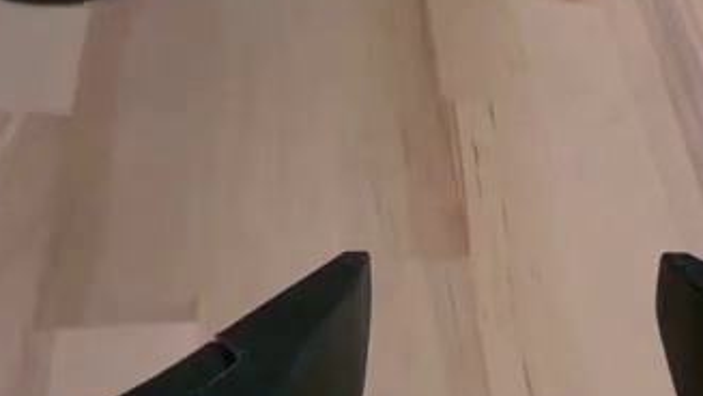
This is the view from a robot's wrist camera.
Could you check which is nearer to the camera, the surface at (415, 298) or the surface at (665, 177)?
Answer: the surface at (415, 298)
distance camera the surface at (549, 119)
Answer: 0.292 m
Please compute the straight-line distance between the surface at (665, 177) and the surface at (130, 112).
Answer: 0.216 m
